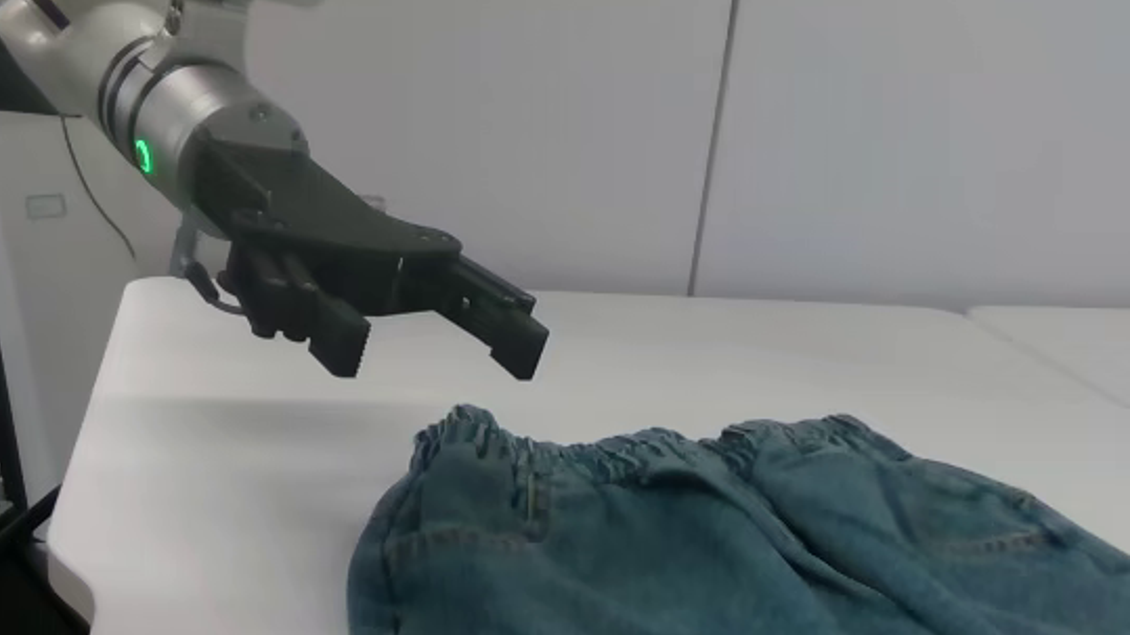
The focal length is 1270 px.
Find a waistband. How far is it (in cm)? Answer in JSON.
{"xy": [623, 457], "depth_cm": 58.1}
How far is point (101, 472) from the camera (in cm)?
58.3
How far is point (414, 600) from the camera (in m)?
0.47
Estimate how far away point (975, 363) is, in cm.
83.9
